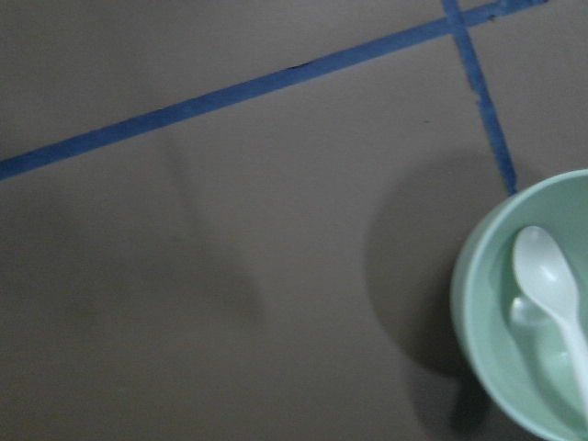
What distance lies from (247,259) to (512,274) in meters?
0.160

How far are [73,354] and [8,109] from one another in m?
0.150

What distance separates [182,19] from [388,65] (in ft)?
0.423

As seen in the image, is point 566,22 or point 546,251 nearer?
point 546,251

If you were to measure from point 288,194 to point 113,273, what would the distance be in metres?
0.114

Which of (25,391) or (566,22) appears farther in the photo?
(566,22)

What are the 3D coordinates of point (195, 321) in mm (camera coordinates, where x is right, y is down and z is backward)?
(-60, 59, -257)

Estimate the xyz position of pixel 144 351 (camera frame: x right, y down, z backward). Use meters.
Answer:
(-0.089, 0.077, -0.255)

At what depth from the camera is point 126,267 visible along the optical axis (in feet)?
0.834

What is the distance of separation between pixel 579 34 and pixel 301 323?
0.854 ft

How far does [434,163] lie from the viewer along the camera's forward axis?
0.269 metres

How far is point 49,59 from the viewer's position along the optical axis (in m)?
0.253

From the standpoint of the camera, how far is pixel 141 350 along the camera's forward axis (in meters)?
0.255

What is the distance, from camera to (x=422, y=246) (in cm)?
26.8

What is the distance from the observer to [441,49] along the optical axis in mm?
270

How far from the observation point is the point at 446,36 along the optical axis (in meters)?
0.271

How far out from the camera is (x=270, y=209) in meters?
0.260

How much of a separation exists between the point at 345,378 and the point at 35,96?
0.251 m

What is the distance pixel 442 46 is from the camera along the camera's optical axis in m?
0.270

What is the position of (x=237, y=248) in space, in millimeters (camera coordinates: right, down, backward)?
(-34, 15, -258)
